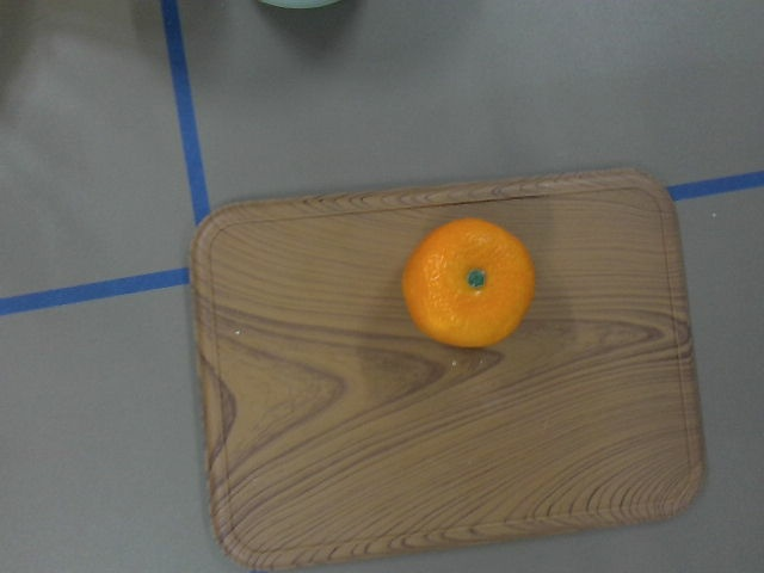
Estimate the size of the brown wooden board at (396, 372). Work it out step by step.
Real size ~ 29.9 cm
Endpoints: (203, 390), (691, 347)
Apparent size = sqrt((691 - 203)**2 + (390 - 347)**2) = 490 px
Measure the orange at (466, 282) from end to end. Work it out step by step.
Real size ~ 6.8 cm
Endpoints: (411, 255), (526, 312)
Apparent size = sqrt((526 - 411)**2 + (312 - 255)**2) = 128 px
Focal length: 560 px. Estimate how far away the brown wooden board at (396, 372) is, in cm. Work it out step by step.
Depth = focal length * real size / apparent size = 560 * 29.9 / 490 = 34.2 cm
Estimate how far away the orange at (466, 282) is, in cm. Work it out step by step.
Depth = focal length * real size / apparent size = 560 * 6.8 / 128 = 29.8 cm
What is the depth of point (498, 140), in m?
0.35
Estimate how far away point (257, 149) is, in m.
0.34
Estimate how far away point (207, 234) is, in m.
0.33
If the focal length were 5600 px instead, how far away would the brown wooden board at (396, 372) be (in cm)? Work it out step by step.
Depth = focal length * real size / apparent size = 5600 * 29.9 / 490 = 341.7 cm
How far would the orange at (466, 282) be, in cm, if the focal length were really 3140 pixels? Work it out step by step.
Depth = focal length * real size / apparent size = 3140 * 6.8 / 128 = 166.8 cm
